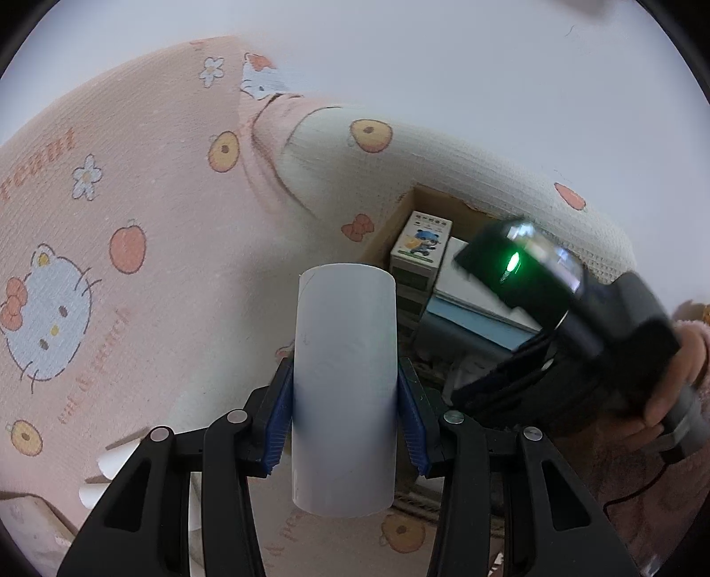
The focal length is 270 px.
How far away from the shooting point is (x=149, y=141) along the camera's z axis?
0.263 m

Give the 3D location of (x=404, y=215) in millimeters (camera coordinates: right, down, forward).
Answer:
(59, -90, 287)

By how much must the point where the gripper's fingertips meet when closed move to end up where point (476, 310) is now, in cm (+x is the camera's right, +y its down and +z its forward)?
(11.7, -2.3, 10.5)

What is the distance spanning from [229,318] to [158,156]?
28.0 cm

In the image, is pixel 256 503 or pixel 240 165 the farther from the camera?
pixel 240 165

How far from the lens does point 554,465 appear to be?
4.8cm

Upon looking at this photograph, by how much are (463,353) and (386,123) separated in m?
0.293

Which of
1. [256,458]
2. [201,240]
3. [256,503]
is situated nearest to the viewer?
[256,458]

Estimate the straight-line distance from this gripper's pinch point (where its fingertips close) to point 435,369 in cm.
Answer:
22.3

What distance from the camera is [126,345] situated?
0.280 metres

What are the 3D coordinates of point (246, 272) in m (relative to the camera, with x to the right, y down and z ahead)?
(-0.169, -0.041, 0.415)

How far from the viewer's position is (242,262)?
40.9 cm

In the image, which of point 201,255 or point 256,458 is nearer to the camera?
point 256,458

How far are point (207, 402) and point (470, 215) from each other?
42.9 centimetres

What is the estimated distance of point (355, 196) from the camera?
366 millimetres

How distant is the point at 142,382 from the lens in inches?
11.70

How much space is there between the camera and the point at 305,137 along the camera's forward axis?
340 millimetres

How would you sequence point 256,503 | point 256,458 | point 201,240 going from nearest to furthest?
point 256,458 < point 256,503 < point 201,240

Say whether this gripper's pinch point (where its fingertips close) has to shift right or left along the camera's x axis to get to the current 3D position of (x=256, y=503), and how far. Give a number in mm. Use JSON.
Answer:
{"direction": "left", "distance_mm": 121}

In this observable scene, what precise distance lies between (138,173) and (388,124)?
352 mm

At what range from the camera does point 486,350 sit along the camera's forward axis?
9.14 inches

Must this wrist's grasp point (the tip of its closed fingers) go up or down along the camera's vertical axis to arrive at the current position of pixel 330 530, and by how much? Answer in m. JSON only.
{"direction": "down", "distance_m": 0.247}

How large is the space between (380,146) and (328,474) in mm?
339

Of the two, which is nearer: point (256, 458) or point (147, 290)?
point (256, 458)

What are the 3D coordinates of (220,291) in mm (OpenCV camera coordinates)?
(-201, -9, 384)

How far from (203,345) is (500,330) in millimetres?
391

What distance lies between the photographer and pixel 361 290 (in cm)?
10.6
